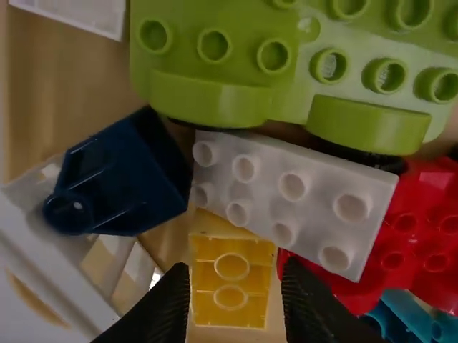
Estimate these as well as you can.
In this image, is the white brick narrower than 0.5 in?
No.
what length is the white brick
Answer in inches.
Around 2.3 in.
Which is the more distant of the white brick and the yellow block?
The yellow block.
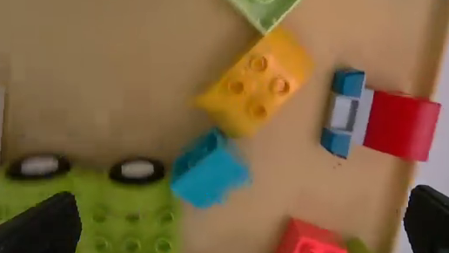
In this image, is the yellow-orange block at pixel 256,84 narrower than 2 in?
Yes.
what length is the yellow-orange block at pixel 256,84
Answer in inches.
Around 2.4 in.
